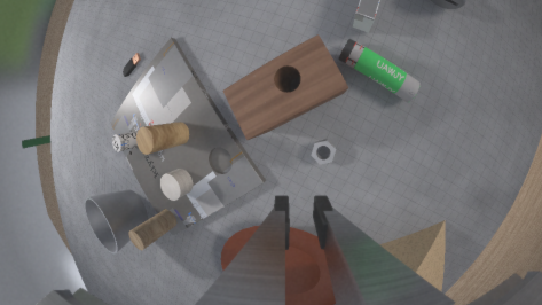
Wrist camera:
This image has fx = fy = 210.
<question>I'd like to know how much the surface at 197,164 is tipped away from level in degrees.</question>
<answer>0</answer>
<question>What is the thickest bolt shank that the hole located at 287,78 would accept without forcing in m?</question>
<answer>0.02</answer>
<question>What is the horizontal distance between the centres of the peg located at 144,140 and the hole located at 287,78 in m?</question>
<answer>0.14</answer>
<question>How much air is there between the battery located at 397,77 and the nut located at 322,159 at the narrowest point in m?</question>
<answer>0.06</answer>
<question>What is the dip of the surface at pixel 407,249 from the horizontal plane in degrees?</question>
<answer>90</answer>
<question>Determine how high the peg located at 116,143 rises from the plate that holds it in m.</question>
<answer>0.03</answer>
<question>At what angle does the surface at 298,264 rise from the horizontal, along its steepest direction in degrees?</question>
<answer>0</answer>
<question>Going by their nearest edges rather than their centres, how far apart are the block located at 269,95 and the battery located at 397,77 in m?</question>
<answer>0.01</answer>
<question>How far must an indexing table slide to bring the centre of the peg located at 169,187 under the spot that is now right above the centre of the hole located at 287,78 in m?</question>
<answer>0.17</answer>
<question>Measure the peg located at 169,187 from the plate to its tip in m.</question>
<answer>0.02</answer>
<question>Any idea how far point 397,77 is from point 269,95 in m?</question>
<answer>0.10</answer>
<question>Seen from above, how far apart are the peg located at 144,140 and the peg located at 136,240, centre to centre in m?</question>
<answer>0.12</answer>
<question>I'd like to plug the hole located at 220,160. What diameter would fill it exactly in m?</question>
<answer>0.03</answer>
